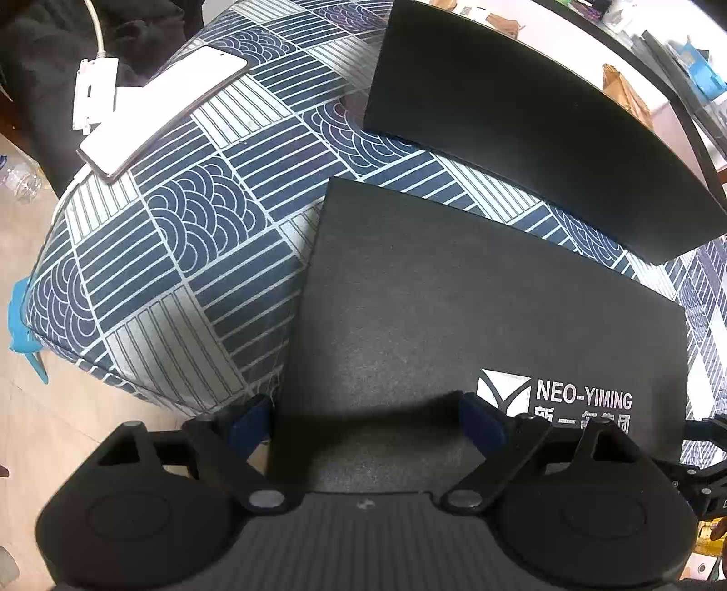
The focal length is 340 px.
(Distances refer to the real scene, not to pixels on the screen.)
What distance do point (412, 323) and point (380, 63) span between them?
0.513 ft

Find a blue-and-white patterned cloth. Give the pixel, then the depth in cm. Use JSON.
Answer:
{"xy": [191, 237], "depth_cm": 19.2}

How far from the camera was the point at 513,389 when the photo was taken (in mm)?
157

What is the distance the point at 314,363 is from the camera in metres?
0.144

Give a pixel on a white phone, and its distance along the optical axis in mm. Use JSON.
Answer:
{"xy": [164, 108], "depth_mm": 200}

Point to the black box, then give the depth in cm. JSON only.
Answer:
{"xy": [454, 318], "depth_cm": 15.9}

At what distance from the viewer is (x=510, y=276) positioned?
170mm

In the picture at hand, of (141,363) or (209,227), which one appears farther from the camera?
(209,227)

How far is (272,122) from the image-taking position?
0.718ft

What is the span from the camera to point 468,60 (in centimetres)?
14.3

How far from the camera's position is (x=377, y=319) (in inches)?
6.01

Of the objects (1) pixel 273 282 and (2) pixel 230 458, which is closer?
(2) pixel 230 458

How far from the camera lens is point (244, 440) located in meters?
0.108

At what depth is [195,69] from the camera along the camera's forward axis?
0.692ft

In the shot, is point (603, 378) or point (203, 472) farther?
point (603, 378)

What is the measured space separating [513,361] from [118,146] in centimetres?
31.1

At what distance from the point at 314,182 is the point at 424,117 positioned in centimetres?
8.8

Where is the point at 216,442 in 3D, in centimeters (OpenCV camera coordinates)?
(-3.9, 3.3, 8.0)

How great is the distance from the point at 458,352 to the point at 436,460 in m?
0.052

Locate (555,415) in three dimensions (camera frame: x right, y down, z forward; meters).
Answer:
(0.104, 0.052, 0.158)
